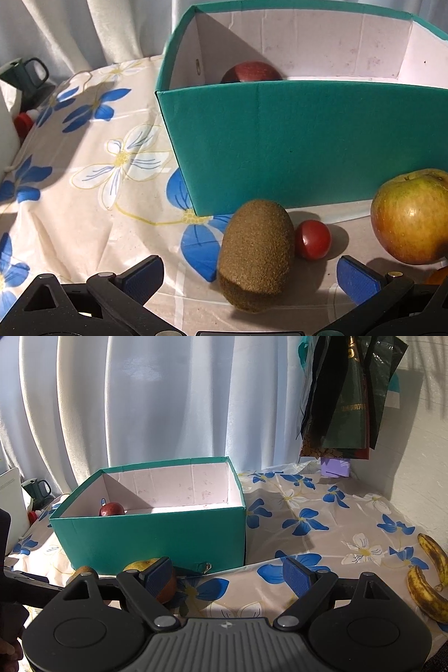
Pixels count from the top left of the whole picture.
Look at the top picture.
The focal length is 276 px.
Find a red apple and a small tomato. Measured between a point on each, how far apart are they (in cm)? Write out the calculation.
Red apple: pixel (252, 72), depth ≈ 21.5 cm
Small tomato: pixel (313, 240), depth ≈ 17.1 cm
Difference across the image ≈ 13.6 cm
Depth difference = 21.5 - 17.1 = 4.4 cm
Total distance = sqrt(difference across the image^2 + depth difference^2) = sqrt(13.6^2 + 4.4^2) = 14.3 cm
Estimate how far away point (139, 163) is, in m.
0.25
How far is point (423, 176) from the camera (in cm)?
15.0
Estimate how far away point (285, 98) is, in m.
0.13
